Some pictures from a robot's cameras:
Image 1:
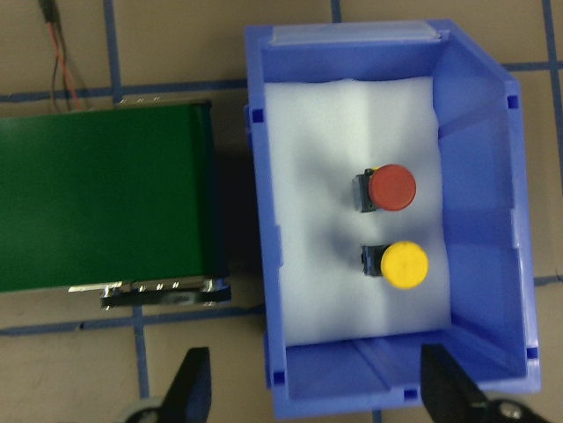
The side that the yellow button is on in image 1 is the right.
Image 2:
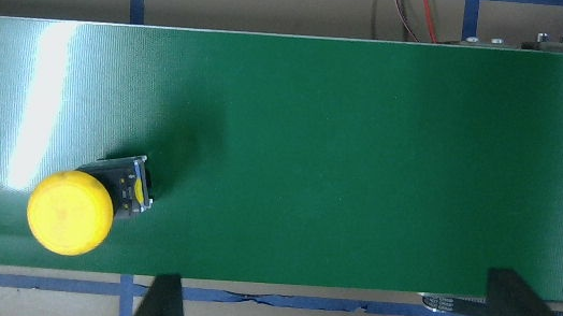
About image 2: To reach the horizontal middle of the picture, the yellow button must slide right.
